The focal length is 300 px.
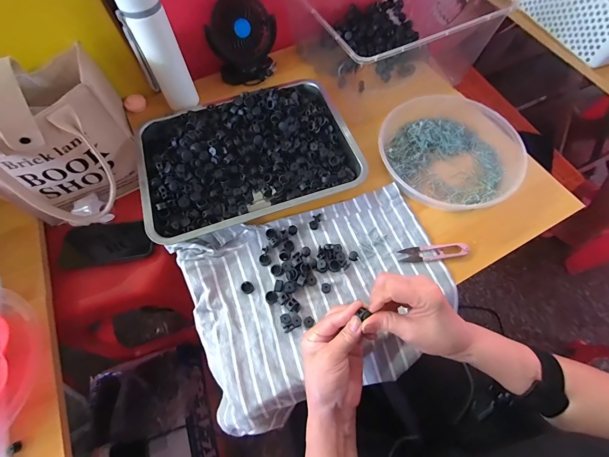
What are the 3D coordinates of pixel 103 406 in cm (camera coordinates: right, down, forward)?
(-44.0, 39.0, 66.3)

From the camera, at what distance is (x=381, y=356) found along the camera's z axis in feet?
1.362

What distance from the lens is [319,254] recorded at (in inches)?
17.57

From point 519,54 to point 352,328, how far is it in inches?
52.31

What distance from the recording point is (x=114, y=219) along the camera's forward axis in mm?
573

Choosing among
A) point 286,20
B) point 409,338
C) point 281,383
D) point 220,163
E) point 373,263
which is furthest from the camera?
point 286,20

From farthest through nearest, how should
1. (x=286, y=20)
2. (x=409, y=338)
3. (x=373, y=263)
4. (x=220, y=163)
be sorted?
(x=286, y=20) > (x=220, y=163) > (x=373, y=263) > (x=409, y=338)

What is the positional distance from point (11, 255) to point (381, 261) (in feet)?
2.208

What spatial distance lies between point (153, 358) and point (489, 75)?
1609 millimetres

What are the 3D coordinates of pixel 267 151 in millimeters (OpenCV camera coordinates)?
(-64, -133, 524)

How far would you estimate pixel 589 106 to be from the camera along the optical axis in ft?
3.539

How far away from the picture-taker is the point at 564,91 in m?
1.111

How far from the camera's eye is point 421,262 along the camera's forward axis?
443mm

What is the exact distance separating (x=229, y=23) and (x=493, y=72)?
4.040 ft

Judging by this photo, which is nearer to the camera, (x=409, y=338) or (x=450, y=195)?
(x=409, y=338)

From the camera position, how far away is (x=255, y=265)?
449 millimetres

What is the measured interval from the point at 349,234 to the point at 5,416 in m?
0.537

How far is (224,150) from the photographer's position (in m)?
0.499

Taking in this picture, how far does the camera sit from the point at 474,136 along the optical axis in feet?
1.724

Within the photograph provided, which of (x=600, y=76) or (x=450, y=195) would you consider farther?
(x=600, y=76)

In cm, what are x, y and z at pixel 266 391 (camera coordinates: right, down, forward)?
(-4.8, 20.3, 37.8)

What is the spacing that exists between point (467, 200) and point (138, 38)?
568mm

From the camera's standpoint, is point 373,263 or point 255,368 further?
point 373,263
